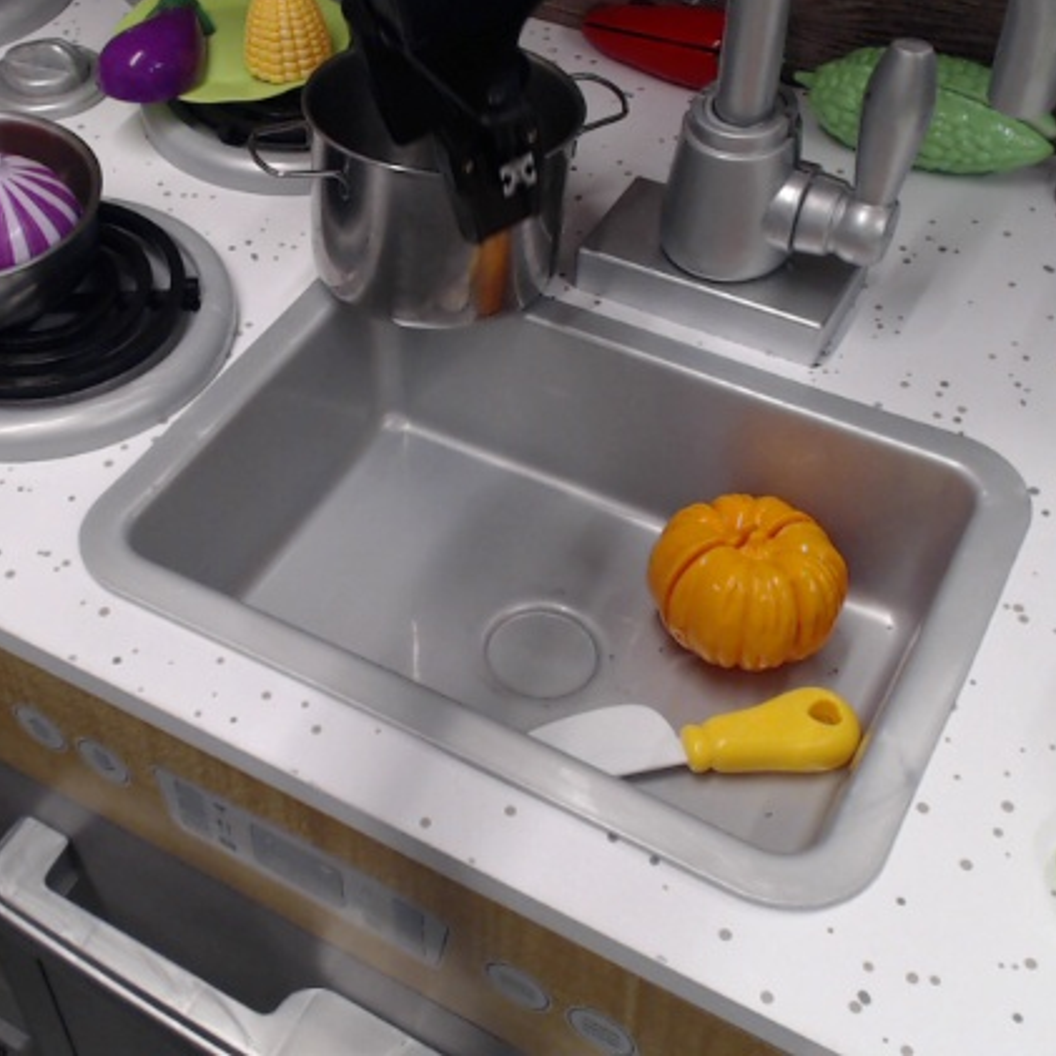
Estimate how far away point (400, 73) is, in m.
0.49
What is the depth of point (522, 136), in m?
0.43
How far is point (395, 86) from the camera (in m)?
0.49
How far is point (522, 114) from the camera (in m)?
0.41
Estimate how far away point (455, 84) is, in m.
0.42
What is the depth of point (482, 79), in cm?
41.8
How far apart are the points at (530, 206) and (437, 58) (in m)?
0.06
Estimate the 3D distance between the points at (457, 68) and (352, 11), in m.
0.06
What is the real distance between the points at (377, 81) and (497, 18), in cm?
6.7
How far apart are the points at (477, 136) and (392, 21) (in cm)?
4.2
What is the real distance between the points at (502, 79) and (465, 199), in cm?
4.0
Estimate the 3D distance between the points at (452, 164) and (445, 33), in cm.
3.6
